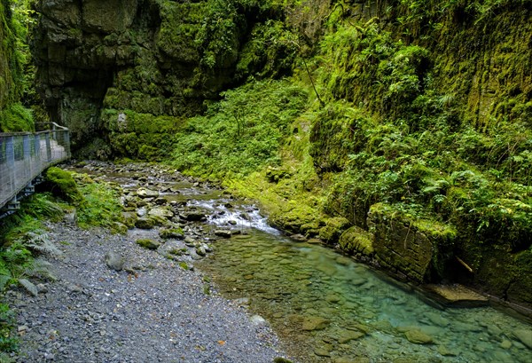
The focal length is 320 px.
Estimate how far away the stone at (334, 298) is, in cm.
784.0
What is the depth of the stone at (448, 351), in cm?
604.7
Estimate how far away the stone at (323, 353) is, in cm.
593.8
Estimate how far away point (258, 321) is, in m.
6.74
